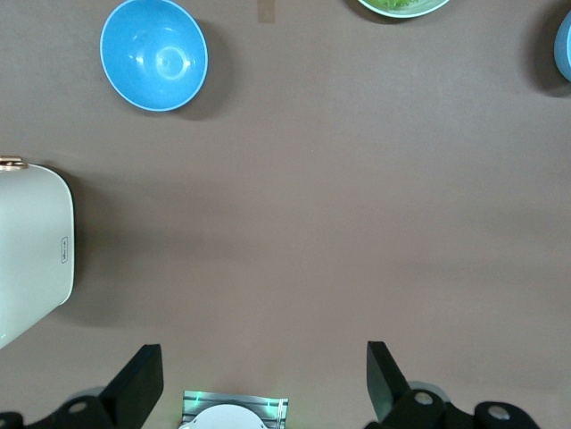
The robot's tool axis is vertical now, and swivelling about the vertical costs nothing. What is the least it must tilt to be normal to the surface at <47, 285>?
89°
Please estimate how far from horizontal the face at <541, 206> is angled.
0°
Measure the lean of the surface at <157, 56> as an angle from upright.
89°
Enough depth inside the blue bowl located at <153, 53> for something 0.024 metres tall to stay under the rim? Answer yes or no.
Yes
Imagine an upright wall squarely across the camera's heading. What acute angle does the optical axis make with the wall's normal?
75°
